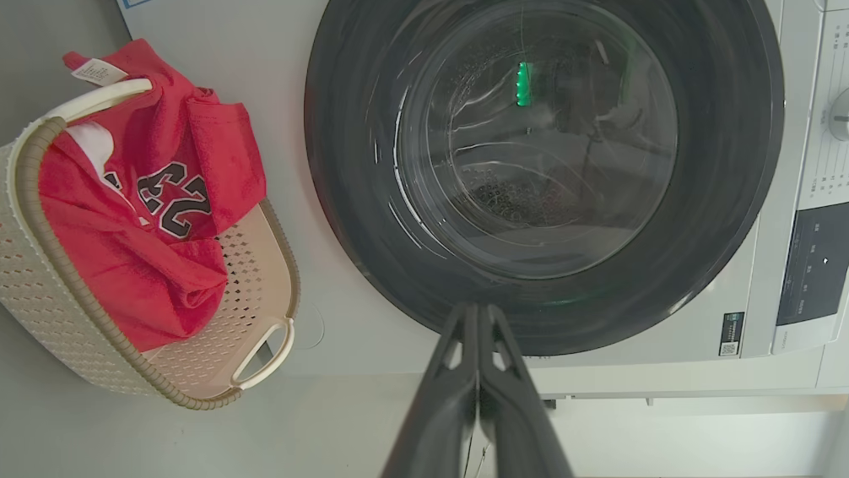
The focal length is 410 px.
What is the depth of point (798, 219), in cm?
43.3
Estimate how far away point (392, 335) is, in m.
0.57
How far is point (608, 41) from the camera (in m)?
0.42
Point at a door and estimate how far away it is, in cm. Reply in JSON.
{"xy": [543, 146], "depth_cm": 48.8}
